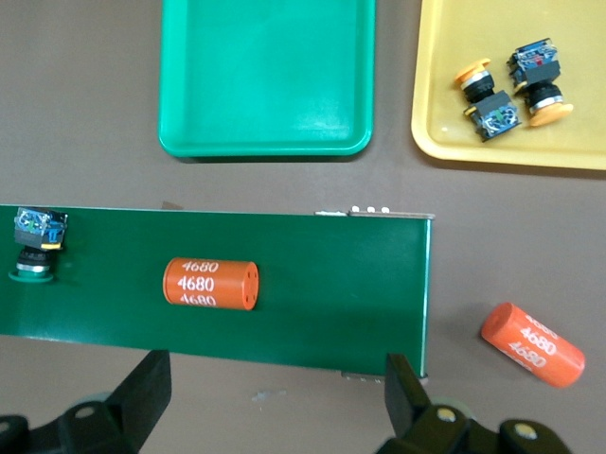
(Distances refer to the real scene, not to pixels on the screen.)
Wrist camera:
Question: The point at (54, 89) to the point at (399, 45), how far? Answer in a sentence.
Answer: The point at (54, 89) and the point at (399, 45) are 45.3 cm apart.

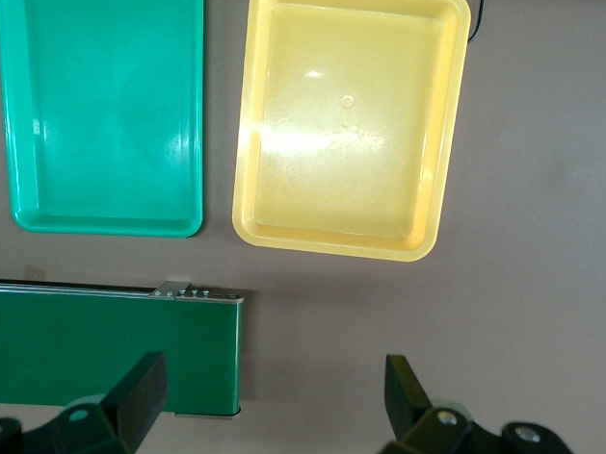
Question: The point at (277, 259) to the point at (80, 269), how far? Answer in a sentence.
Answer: The point at (277, 259) and the point at (80, 269) are 28.0 cm apart.

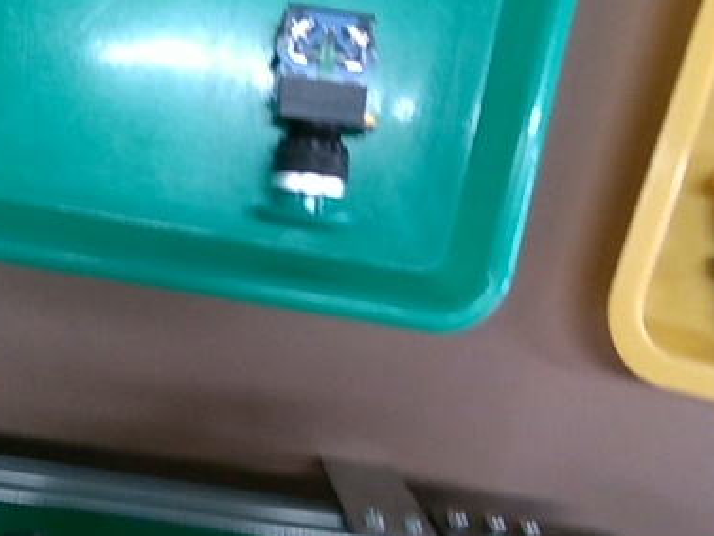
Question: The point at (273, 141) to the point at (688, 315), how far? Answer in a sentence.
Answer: The point at (273, 141) and the point at (688, 315) are 20.3 cm apart.

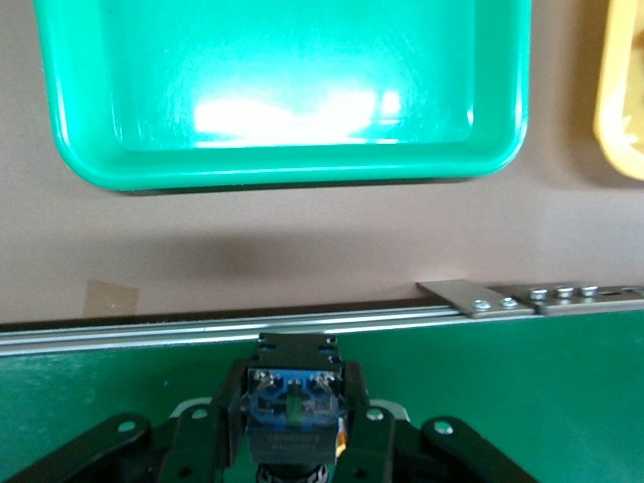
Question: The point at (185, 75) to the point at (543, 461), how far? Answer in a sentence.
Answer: The point at (185, 75) and the point at (543, 461) are 28.4 cm apart.

